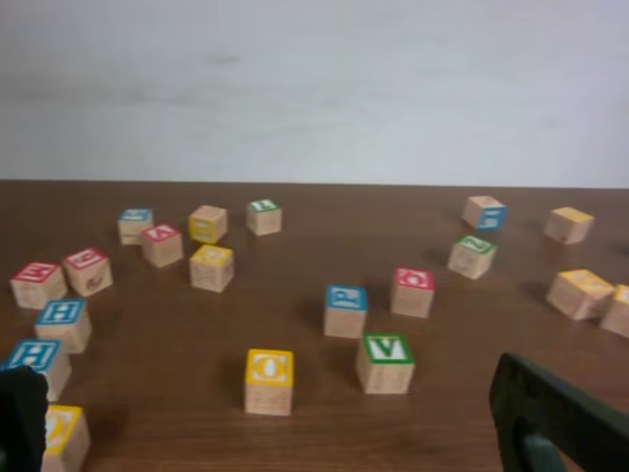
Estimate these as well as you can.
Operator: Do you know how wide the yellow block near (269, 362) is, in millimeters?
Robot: around 32 mm
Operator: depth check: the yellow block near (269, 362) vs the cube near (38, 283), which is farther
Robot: the cube
